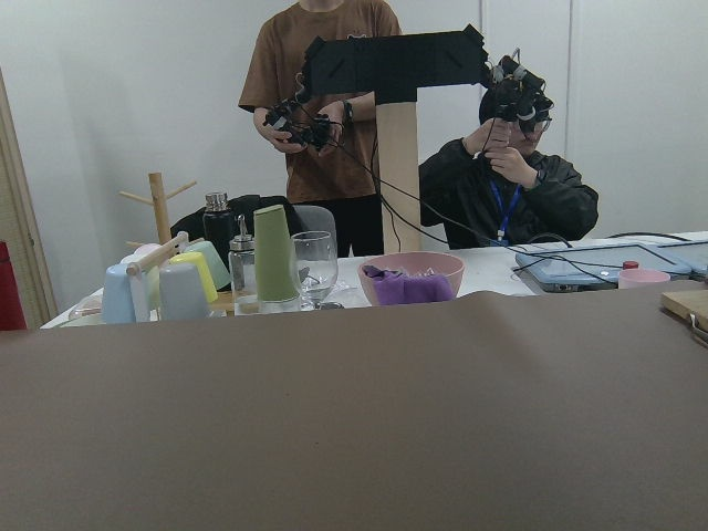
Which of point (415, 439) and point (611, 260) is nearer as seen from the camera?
point (415, 439)

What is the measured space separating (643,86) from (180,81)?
2231mm

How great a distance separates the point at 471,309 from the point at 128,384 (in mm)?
426

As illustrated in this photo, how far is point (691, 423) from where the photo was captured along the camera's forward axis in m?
0.418

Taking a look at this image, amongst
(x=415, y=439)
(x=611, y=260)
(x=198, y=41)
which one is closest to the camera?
(x=415, y=439)

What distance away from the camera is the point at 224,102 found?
8.098 ft

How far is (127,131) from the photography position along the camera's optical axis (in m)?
2.478

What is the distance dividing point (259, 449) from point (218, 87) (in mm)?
2331

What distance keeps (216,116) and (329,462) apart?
235.3 centimetres

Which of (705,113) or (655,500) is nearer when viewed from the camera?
(655,500)

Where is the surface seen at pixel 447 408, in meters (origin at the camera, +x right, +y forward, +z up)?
(0.084, 0.465, -0.127)

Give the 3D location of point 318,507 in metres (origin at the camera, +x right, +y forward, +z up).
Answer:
(-0.025, 0.358, -0.166)

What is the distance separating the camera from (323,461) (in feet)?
1.329

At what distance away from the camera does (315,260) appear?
0.779m

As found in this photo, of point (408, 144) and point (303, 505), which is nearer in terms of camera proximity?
point (303, 505)

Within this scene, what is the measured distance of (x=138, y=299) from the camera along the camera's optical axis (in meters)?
0.790

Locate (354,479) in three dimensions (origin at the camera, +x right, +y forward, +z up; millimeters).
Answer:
(0, 383, -157)

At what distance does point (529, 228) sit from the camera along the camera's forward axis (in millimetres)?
1534

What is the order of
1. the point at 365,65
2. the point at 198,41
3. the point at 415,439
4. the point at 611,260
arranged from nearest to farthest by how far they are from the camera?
the point at 415,439
the point at 611,260
the point at 365,65
the point at 198,41

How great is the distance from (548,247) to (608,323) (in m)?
0.754

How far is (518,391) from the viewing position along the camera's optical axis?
0.486 metres

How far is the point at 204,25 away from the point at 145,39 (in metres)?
0.278

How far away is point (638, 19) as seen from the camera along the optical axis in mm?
2417
